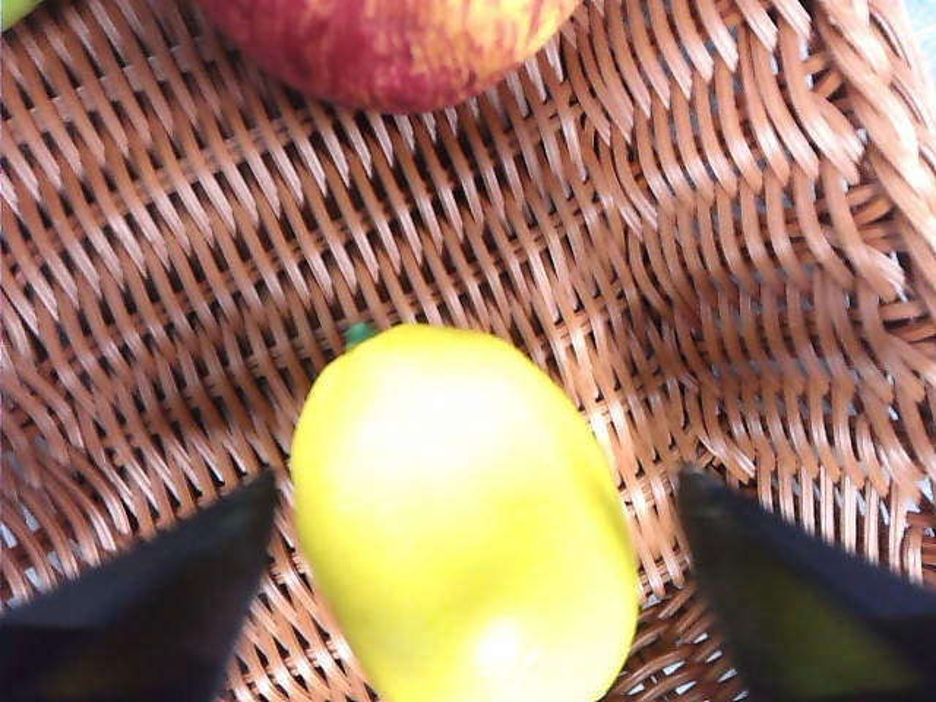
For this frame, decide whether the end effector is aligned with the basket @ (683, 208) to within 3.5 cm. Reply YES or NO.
NO.
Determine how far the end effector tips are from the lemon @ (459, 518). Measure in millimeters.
40 mm.
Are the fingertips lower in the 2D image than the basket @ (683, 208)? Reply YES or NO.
YES.
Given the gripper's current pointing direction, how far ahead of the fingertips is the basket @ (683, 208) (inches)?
Close to 1.1 in.
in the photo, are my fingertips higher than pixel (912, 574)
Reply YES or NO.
YES.
